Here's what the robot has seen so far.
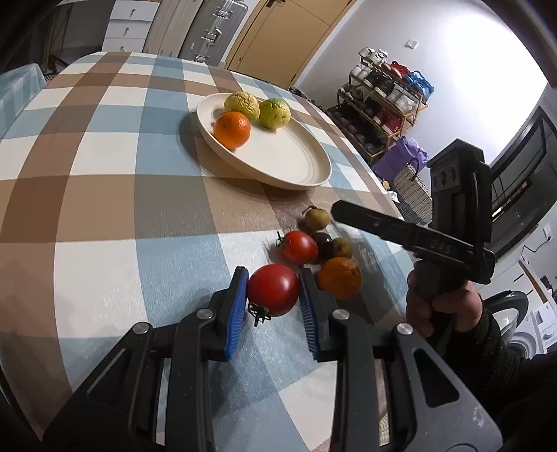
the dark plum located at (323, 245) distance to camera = 19.6cm
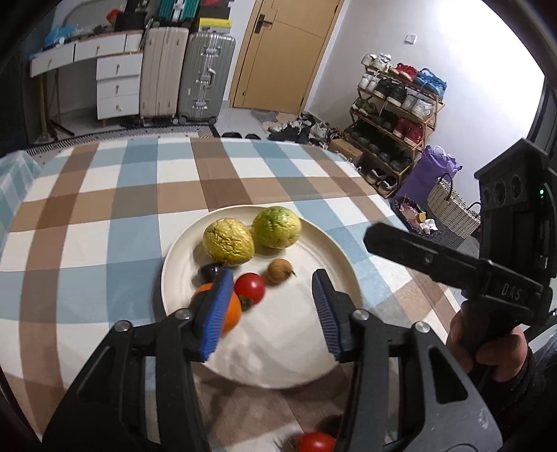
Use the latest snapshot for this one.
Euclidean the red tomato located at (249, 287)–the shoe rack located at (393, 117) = 167.0cm
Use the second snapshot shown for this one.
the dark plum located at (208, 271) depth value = 17.9cm
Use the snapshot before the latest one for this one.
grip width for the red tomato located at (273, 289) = 2.9cm
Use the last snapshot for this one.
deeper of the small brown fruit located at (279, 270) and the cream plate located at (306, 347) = the small brown fruit
